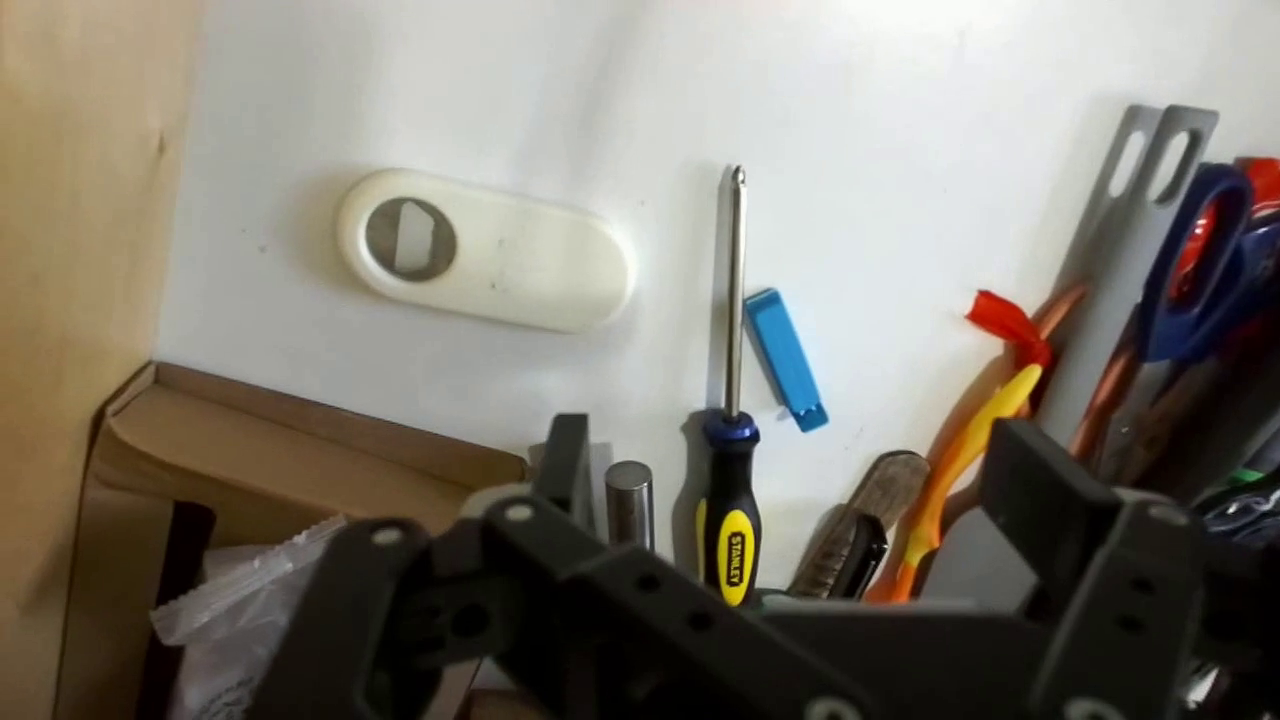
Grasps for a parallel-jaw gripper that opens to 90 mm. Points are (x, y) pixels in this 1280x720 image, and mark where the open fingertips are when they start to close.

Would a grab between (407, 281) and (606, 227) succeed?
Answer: No

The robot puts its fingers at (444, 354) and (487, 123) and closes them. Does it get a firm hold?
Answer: Yes

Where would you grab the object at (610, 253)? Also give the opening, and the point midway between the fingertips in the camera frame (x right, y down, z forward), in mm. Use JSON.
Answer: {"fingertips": [[501, 148], [511, 347]], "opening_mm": 75, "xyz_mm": [-50, -39, 265]}

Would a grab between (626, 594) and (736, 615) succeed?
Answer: No

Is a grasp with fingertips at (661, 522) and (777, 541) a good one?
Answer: Yes

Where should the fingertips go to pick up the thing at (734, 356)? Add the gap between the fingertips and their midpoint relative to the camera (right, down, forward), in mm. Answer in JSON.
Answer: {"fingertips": [[678, 460], [771, 452]], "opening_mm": 40, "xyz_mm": [34, 40, 310]}

